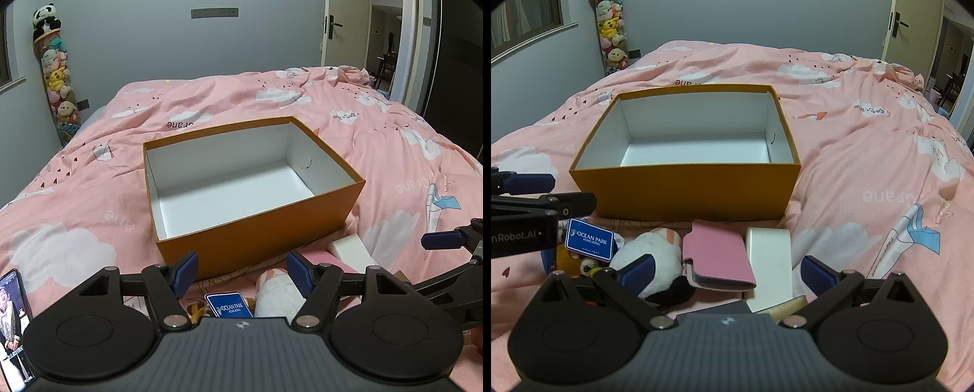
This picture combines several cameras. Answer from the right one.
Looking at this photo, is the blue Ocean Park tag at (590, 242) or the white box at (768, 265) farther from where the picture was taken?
The white box.
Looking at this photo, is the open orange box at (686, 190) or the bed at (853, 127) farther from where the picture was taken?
The bed.
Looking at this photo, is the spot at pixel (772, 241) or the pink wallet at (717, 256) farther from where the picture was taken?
The spot at pixel (772, 241).
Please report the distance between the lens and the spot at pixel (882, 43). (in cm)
127.5 cm.
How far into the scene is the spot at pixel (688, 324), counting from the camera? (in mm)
54 mm.
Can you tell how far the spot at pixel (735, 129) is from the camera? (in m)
0.454 m.
